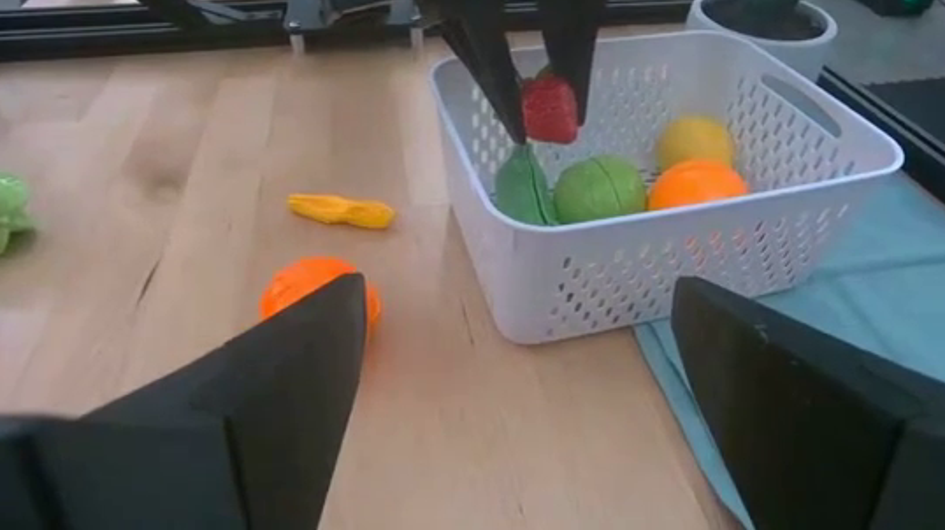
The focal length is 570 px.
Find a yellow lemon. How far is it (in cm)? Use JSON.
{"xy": [698, 139], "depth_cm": 34.0}
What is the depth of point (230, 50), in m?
0.519
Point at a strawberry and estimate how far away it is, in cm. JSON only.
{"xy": [548, 93], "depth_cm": 27.1}
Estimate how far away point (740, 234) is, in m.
0.245
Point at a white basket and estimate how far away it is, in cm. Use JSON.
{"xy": [577, 279], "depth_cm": 24.0}
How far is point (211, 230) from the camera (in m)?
0.336
